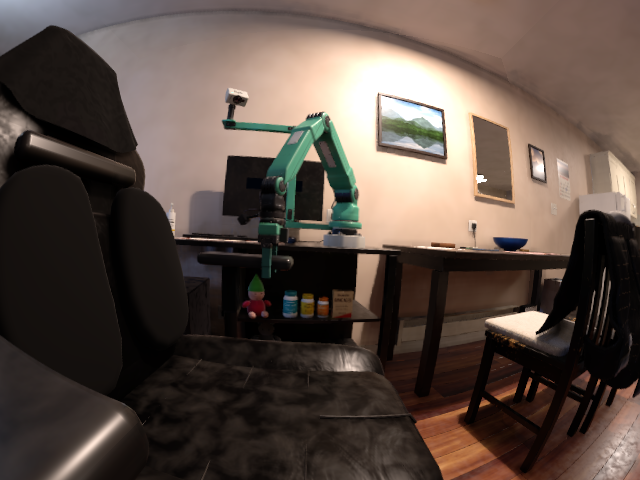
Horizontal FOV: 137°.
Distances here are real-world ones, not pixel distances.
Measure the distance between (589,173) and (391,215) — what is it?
3.328m

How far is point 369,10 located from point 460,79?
94.9 cm

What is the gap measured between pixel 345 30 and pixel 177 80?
1.261 m

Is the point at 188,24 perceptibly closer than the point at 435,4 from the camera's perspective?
No

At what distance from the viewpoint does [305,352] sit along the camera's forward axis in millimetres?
576

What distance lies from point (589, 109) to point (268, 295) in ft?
12.649

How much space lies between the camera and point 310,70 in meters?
1.544

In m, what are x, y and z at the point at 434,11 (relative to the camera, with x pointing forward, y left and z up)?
(1.306, -0.821, 1.638)

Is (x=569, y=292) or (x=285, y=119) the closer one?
(x=569, y=292)

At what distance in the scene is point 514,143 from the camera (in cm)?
189.0

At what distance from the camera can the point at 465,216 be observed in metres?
1.775

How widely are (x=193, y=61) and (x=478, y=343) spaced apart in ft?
9.706

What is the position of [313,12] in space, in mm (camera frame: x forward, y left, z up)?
(1491, 48, 1687)

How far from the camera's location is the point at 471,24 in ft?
4.352

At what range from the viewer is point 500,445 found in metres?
0.662

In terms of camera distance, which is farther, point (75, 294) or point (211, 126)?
point (211, 126)

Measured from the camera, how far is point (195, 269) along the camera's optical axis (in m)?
1.449

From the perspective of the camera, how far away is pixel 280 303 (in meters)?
1.221

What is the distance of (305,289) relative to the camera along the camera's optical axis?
1338 millimetres

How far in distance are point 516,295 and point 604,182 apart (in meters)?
2.371

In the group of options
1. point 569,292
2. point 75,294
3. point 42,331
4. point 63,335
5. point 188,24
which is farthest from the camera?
point 188,24

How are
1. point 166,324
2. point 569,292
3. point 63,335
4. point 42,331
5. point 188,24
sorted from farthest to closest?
point 188,24 > point 569,292 > point 166,324 > point 63,335 > point 42,331

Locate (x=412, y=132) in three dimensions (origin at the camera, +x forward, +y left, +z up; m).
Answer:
(1.666, -0.634, 0.736)
